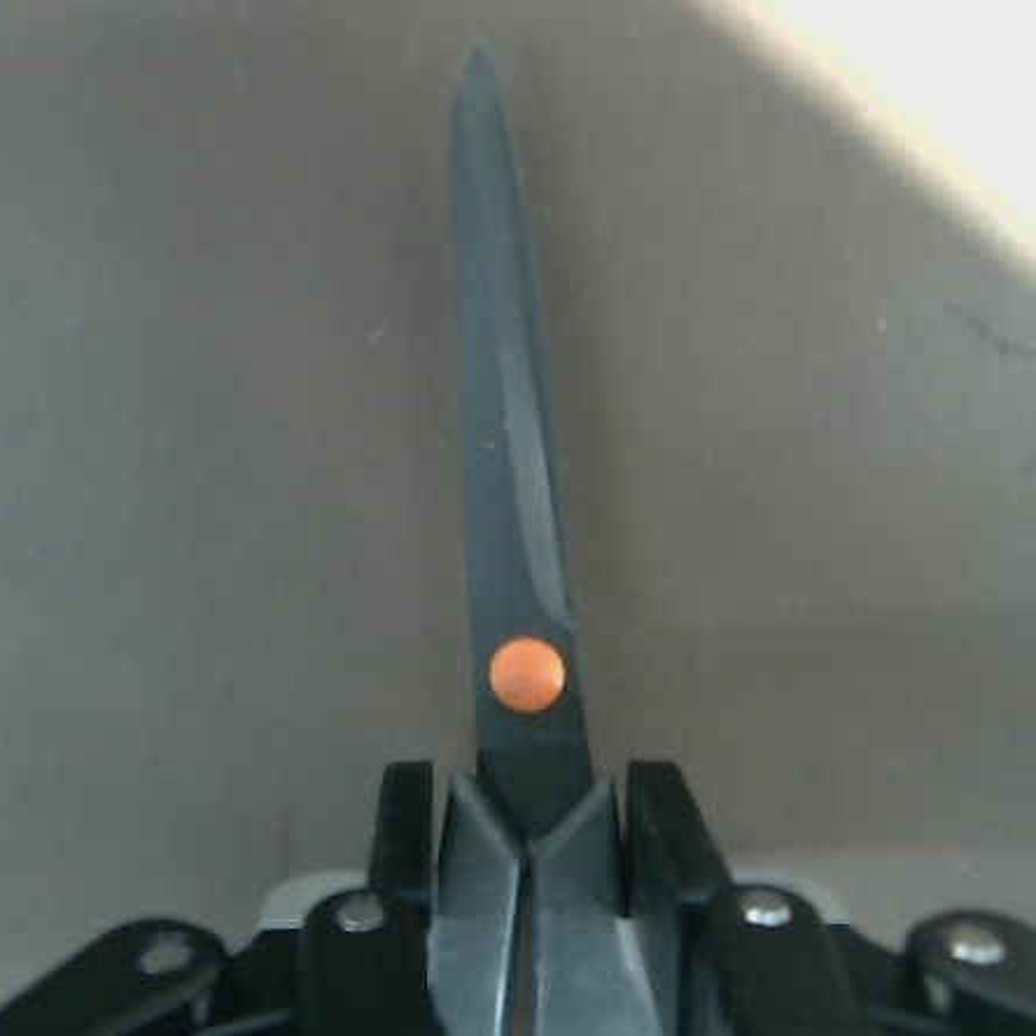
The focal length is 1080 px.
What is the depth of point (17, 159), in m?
0.143
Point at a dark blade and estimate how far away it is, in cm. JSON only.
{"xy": [535, 757], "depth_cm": 13.9}
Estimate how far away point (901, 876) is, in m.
0.146
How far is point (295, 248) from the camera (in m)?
0.141
